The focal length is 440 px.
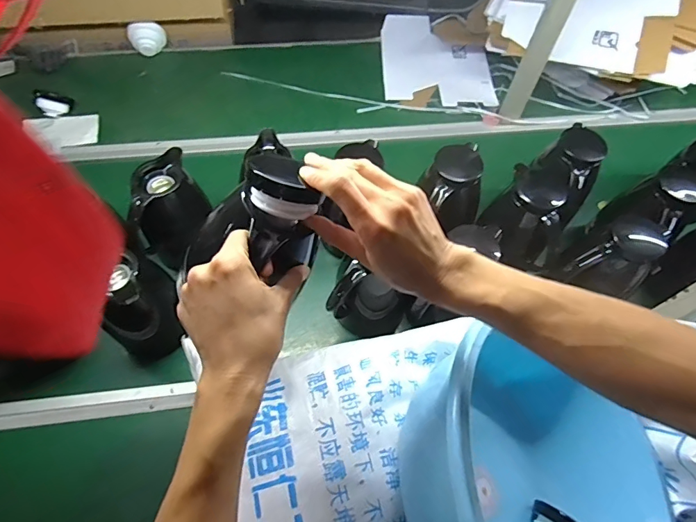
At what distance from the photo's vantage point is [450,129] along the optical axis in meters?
1.07

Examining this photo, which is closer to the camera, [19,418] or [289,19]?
[19,418]

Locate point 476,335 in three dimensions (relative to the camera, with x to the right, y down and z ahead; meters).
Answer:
(0.125, 0.073, 0.427)

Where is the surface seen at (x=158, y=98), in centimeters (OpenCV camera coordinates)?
(-46.8, -40.1, 107.9)

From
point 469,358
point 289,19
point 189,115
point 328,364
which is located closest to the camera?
point 469,358

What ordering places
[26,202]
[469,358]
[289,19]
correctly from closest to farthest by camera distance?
1. [26,202]
2. [469,358]
3. [289,19]

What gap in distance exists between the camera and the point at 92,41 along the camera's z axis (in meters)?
1.14

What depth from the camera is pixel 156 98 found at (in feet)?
3.54

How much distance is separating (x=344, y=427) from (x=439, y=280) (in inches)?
8.34

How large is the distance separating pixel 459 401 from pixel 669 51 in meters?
1.04

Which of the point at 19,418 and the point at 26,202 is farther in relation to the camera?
the point at 19,418

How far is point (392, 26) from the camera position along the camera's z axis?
47.15 inches

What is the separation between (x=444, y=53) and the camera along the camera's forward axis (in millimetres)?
1178

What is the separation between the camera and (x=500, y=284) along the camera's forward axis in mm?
358

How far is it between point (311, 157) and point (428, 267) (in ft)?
0.47

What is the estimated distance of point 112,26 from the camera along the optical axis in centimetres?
108.5

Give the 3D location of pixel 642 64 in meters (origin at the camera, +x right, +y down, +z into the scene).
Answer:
(0.650, -0.434, 0.965)

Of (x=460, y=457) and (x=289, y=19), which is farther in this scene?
(x=289, y=19)

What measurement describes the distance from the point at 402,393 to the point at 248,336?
269 millimetres

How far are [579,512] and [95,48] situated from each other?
143.7cm

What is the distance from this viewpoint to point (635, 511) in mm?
544

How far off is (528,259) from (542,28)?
1.575 feet

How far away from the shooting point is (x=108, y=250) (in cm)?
9.4
